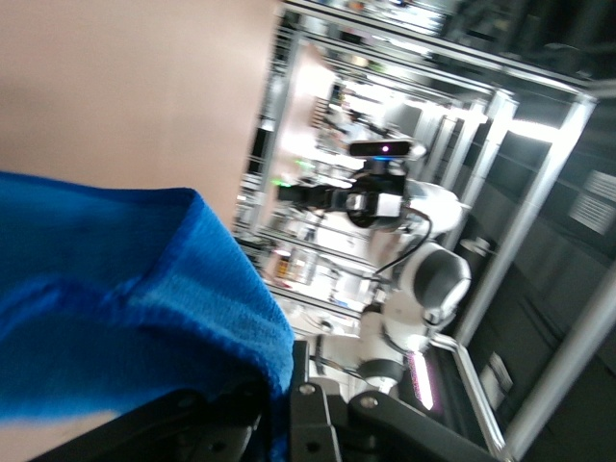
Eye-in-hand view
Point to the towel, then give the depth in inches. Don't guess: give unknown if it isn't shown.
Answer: (115, 288), 5.2 in
